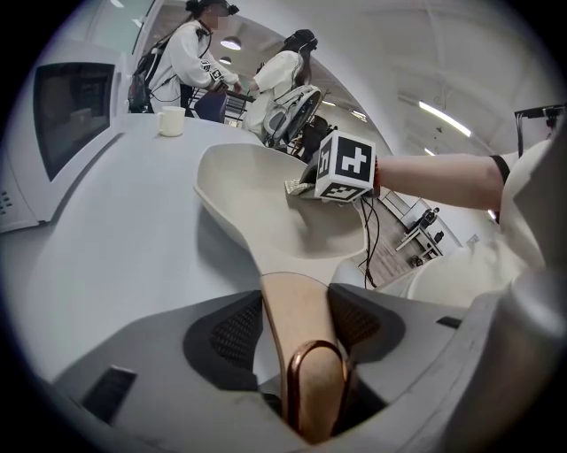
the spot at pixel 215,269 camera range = 160 mm.
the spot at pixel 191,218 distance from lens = 190 mm.
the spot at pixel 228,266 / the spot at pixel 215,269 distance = 17 mm.
